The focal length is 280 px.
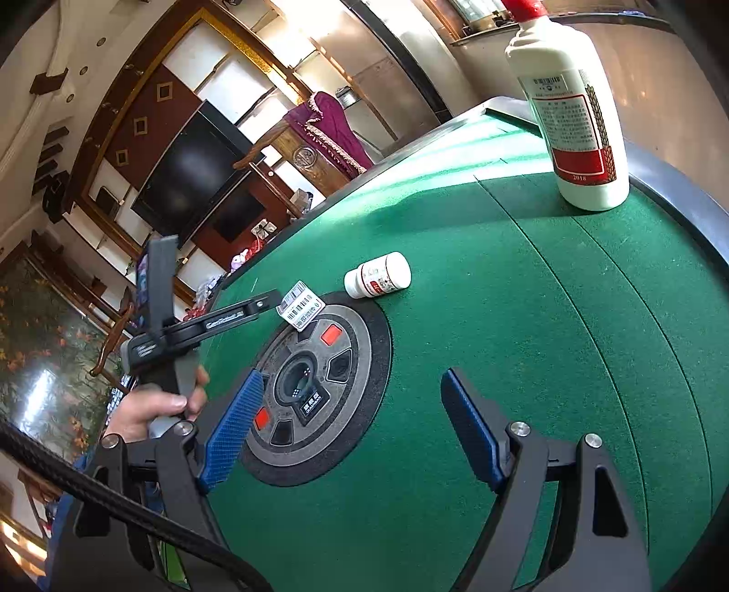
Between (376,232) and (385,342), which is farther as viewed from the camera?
(376,232)

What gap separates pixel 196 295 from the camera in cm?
255.7

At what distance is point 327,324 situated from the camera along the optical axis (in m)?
0.313

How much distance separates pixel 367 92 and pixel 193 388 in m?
2.068

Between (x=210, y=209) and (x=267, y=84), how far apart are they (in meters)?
1.098

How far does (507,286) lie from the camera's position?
0.632 feet

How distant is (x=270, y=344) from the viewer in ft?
1.237

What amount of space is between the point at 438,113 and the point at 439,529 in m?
1.882

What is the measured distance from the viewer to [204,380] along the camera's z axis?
23.5 cm

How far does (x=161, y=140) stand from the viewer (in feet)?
5.356

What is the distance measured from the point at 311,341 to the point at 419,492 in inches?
8.08

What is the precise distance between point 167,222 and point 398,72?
2231mm

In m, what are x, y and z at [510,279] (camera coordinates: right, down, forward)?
(0.125, -0.016, 0.194)

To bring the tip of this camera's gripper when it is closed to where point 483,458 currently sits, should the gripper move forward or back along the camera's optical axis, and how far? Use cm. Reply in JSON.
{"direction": "back", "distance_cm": 6.2}

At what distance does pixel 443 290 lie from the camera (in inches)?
9.32

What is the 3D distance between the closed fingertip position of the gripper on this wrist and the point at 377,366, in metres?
0.107

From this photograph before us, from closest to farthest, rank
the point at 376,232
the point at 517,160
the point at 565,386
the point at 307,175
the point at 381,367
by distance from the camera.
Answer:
the point at 565,386 < the point at 381,367 < the point at 517,160 < the point at 376,232 < the point at 307,175

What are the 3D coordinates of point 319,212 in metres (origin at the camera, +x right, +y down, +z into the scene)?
(-0.066, -0.189, 0.587)

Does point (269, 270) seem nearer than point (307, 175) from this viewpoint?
Yes

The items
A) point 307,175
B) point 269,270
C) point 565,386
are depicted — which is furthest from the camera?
point 307,175

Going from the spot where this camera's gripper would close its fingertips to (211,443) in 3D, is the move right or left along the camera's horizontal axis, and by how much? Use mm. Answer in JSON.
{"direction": "left", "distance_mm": 41}

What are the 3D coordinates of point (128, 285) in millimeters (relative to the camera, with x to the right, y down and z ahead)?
(-2557, -162, 2497)

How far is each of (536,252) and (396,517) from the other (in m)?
0.222

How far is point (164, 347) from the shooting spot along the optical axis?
0.182m

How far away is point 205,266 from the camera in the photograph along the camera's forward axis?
2506 mm

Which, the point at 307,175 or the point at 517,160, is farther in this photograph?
the point at 307,175

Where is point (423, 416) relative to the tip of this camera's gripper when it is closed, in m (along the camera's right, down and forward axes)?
(0.049, 0.043, 0.047)
